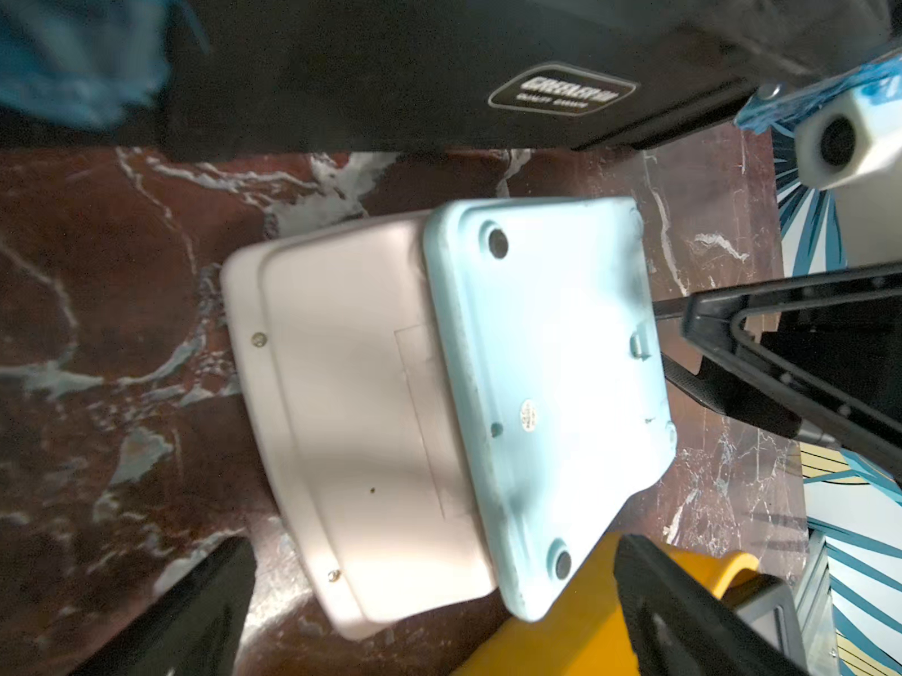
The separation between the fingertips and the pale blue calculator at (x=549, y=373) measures two inches.
